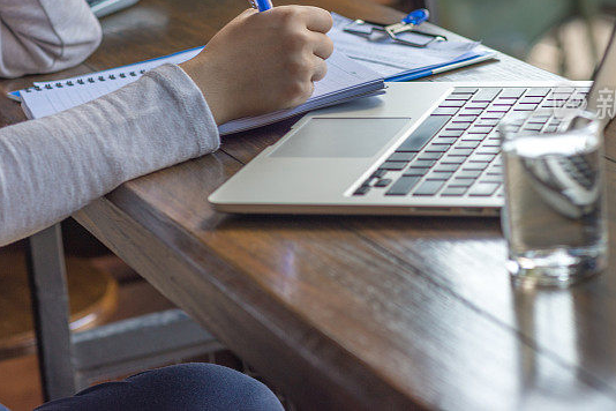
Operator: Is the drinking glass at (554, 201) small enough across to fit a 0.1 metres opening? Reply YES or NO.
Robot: YES
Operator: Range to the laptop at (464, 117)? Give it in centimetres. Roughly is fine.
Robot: I'd estimate 107 centimetres.
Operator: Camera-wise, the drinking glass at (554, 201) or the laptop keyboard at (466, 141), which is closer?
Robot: The drinking glass is the nearer one.
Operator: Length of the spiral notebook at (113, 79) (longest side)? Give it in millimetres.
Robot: Approximately 269 millimetres.
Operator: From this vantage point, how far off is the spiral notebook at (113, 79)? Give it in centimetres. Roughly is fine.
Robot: Looks like 119 centimetres.
